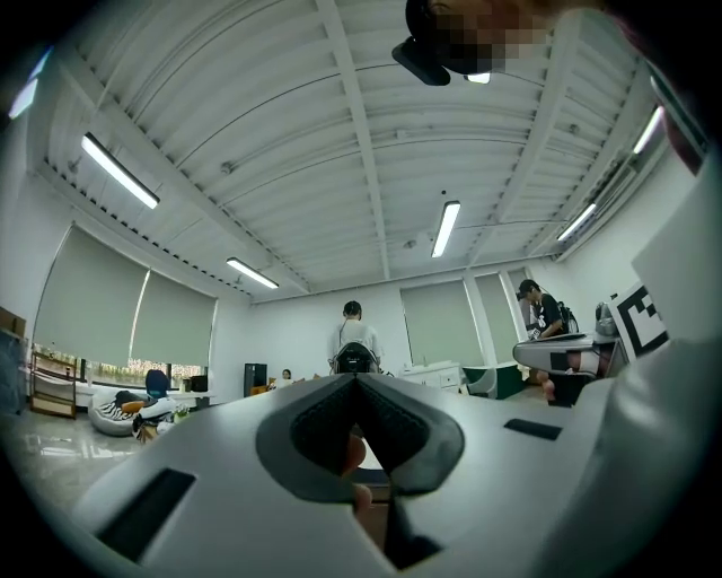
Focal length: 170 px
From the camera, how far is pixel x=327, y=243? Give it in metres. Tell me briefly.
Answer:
About 2.56 m.
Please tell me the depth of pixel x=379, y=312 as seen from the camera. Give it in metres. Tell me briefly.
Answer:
The camera is 3.56 m from pixel x=379, y=312.
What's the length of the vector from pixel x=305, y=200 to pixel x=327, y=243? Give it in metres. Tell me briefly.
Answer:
It's about 0.85 m.
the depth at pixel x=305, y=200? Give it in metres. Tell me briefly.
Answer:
The camera is 1.78 m from pixel x=305, y=200.
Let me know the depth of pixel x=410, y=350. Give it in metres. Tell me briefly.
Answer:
Maybe 3.18 m.
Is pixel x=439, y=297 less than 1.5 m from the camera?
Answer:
Nope
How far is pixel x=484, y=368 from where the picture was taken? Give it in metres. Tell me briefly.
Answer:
About 2.17 m.
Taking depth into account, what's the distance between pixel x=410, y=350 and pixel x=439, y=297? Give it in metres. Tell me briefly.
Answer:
I get 1.31 m.
